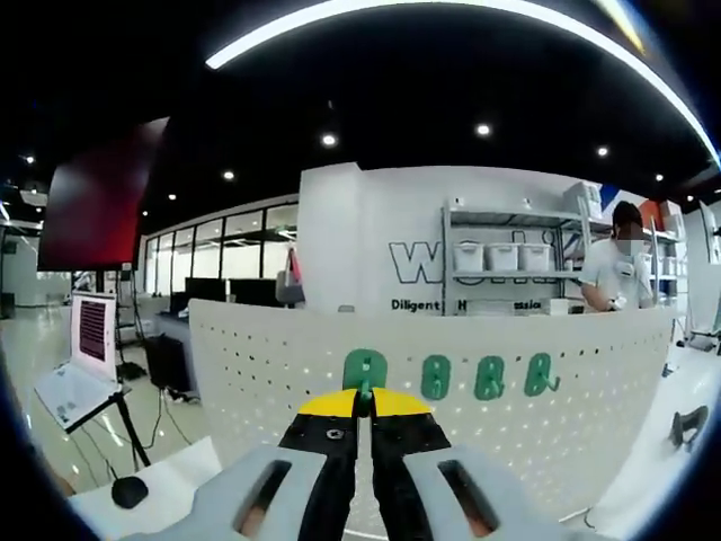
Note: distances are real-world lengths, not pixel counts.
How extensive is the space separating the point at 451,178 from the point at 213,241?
4.331 m

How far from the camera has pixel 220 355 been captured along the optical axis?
10.53 inches

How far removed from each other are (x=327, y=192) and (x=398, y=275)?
127.8cm

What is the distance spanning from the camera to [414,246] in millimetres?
2601

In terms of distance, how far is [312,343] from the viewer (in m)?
0.227

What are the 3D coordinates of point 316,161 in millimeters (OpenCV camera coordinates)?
(-661, -1604, 2934)

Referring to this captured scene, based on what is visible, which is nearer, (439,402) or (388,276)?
(439,402)

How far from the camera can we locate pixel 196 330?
284 mm

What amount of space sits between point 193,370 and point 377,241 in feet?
7.945

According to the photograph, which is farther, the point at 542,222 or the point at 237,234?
the point at 237,234

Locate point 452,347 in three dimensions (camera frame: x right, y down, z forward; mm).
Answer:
(76, 60, 191)

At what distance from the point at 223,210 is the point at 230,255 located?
968 millimetres

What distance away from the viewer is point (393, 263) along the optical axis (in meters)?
2.648

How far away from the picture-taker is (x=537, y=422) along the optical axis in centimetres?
16.1

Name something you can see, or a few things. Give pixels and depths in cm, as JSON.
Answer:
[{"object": "green hook", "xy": [365, 373], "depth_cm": 12.6}, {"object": "white pegboard", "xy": [270, 362], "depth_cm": 24.2}]

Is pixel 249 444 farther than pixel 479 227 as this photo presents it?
No

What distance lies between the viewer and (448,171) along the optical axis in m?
2.506

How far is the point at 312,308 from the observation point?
2636 mm
